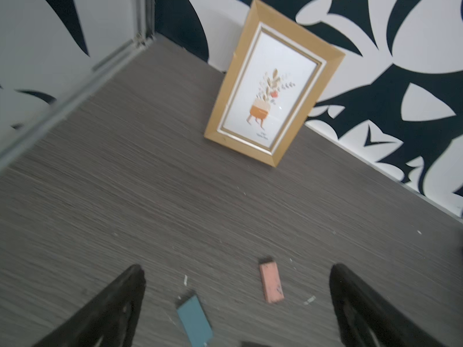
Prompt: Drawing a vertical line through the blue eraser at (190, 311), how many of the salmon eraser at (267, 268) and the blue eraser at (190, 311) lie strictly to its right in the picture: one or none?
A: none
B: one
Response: B

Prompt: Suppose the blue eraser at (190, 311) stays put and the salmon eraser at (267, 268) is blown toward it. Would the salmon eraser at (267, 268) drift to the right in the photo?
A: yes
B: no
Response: B

